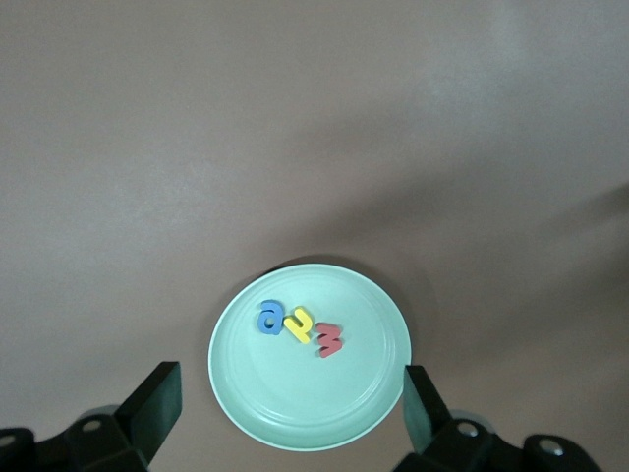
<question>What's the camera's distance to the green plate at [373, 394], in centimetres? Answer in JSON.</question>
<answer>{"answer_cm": 39.8}</answer>
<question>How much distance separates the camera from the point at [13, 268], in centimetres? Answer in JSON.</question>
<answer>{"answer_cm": 35.7}</answer>
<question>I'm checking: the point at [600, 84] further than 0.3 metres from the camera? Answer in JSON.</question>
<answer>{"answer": true}</answer>
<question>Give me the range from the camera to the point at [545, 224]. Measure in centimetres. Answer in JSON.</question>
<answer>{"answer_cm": 39.6}</answer>
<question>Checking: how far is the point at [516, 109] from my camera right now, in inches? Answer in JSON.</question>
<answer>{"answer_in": 14.6}</answer>
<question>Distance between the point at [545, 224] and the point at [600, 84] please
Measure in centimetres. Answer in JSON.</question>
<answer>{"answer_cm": 14.6}</answer>
